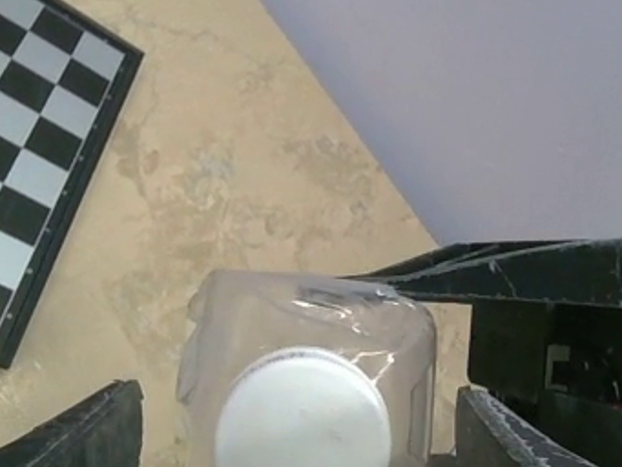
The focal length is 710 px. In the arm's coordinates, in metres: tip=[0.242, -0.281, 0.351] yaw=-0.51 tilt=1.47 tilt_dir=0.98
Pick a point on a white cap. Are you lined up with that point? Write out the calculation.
White cap: pixel (301, 433)
Spot straight below the gripper: (276, 409)
Offset right in the picture ≈ 0.007 m
Offset up in the picture ≈ -0.004 m
Picture right, in the arm's axes = (cos(yaw), sin(yaw)) = (cos(-0.51), sin(-0.51)) = (0.873, -0.488)
Picture up, in the arm's axes = (-sin(yaw), cos(yaw)) = (0.488, 0.873)
Move = offset right · picture right + offset up · picture up = 0.007 · (0.873, -0.488) + (-0.004) · (0.488, 0.873) = (0.004, -0.007) m
Goal = tip + move = (0.242, -0.281) + (0.004, -0.007) = (0.246, -0.288) m
Length of the move = √(0.004² + (-0.007)²) = 0.008 m
Lined up (within 0.02 m)? 0.008 < 0.02, so yes
